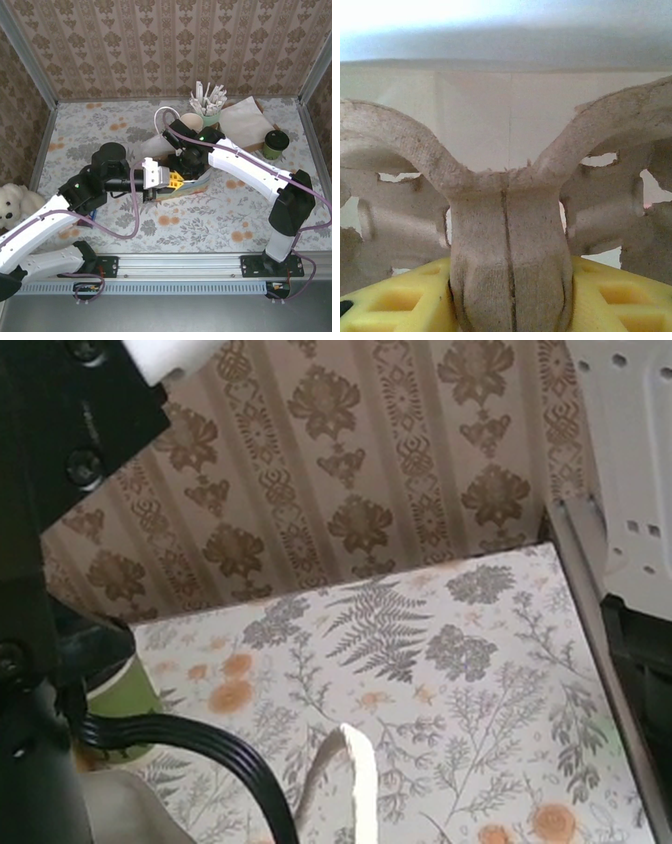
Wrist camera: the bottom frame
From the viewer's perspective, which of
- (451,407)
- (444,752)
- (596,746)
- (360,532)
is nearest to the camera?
(596,746)

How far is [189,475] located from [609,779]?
490 mm

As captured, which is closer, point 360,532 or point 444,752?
point 444,752

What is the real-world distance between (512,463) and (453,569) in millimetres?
122

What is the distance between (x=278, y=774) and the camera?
55.3 cm

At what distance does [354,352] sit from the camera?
659 millimetres

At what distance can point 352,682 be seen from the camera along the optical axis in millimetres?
611

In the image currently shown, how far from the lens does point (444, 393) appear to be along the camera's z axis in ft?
2.221

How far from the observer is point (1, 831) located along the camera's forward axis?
119 mm

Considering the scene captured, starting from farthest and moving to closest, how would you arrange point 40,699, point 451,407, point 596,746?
point 451,407 → point 596,746 → point 40,699

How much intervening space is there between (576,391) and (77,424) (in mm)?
638

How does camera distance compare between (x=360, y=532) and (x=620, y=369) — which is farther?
(x=360, y=532)

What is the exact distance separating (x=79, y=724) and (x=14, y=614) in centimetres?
5.9

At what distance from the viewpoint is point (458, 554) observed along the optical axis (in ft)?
2.576

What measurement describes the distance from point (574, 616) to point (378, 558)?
24.9 cm

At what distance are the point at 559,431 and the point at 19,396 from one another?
25.88 inches

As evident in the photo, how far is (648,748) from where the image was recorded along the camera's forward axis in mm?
472

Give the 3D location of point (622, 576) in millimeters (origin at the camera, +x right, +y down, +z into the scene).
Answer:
(150, -8, 377)

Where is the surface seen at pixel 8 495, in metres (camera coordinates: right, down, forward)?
(-0.041, -0.012, 0.092)

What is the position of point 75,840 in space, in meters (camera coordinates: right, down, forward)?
(-0.051, 0.048, 0.138)

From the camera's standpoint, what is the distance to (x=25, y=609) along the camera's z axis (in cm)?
9.9

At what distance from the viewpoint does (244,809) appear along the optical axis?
0.534 metres

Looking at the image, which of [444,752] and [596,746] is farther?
[444,752]
